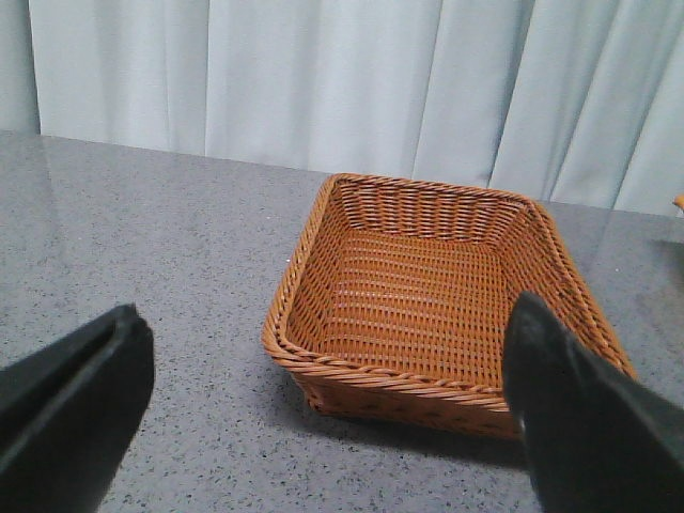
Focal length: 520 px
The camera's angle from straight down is 61°.
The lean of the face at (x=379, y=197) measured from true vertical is 14°.
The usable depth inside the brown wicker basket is 5.6cm.
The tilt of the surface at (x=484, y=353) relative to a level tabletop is 1°.
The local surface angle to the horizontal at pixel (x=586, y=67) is 88°.
